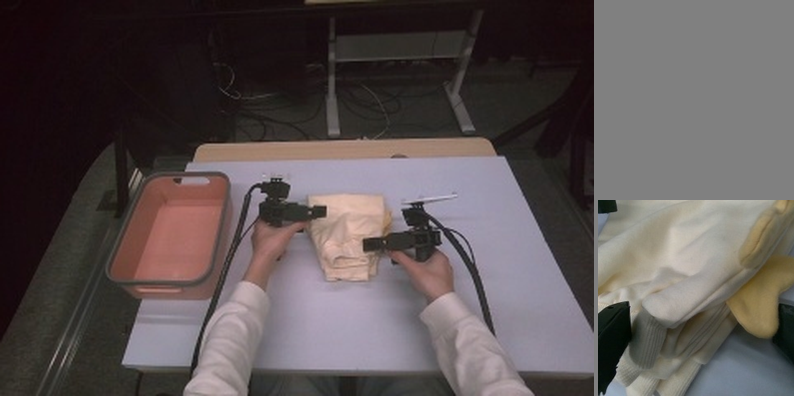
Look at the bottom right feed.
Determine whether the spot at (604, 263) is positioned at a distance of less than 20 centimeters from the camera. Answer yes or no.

Yes.

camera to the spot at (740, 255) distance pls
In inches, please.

The camera is 3.3 inches from the spot at (740, 255).

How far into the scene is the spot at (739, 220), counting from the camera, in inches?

It's roughly 3.9 inches from the lens.

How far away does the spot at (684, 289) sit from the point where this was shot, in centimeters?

8.3 centimeters, roughly.

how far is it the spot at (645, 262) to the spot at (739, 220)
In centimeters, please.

~6.7 centimeters

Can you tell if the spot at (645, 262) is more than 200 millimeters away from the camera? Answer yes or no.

No.

